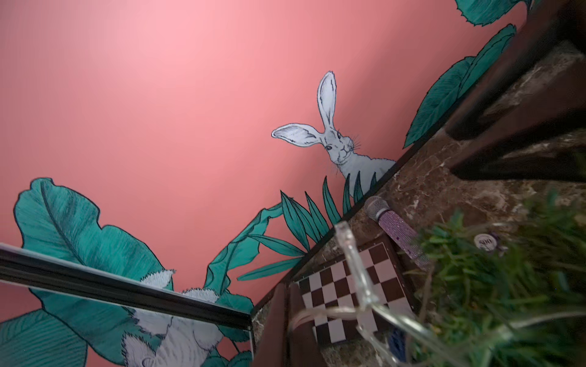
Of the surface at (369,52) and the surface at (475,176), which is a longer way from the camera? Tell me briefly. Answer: The surface at (369,52) is further.
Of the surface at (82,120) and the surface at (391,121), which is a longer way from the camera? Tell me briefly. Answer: The surface at (391,121) is further.
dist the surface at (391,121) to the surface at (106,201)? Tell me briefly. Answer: Estimated: 617 mm.
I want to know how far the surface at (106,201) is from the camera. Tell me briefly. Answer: The surface at (106,201) sits about 383 mm away.
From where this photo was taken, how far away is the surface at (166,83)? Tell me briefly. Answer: It's 335 mm away.
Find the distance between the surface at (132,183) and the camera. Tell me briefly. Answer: Looks like 383 mm.
